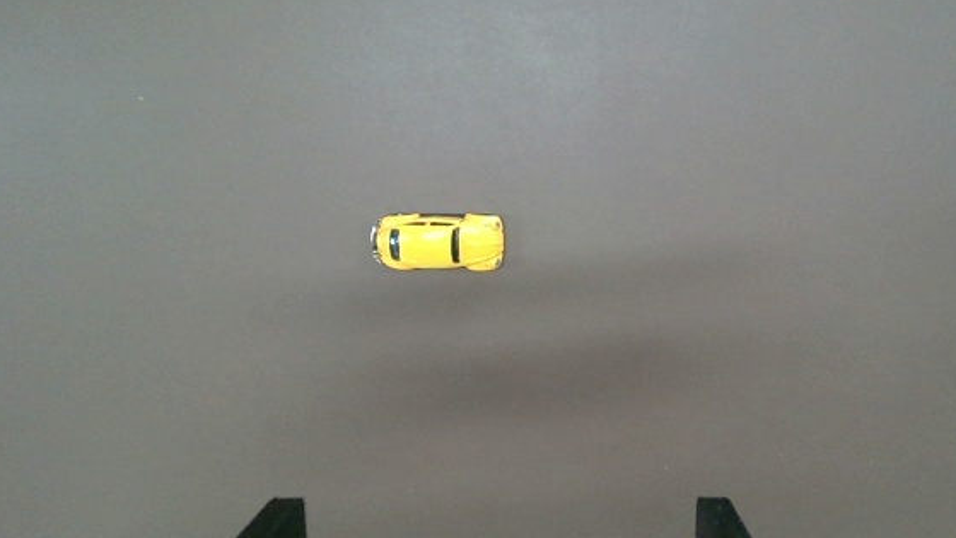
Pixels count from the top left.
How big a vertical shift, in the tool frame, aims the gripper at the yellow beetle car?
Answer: Should be 43 mm up.
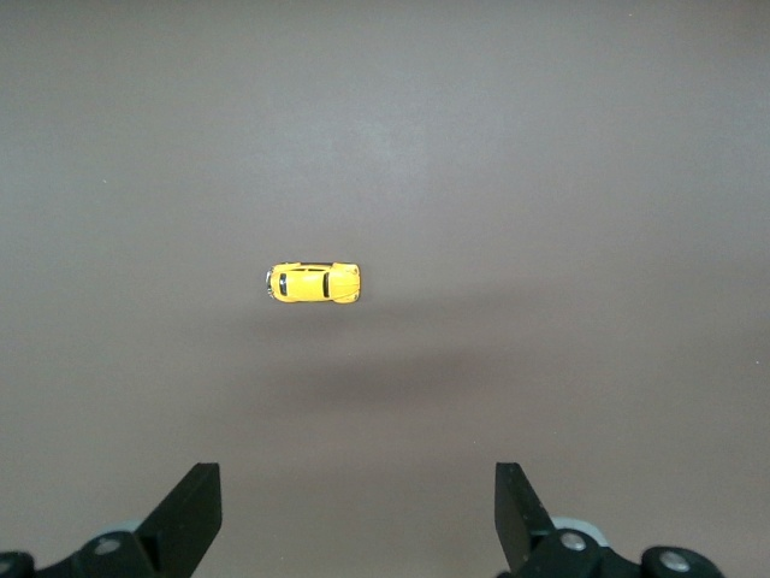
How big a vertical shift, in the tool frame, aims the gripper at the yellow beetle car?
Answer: Should be 43 mm up.
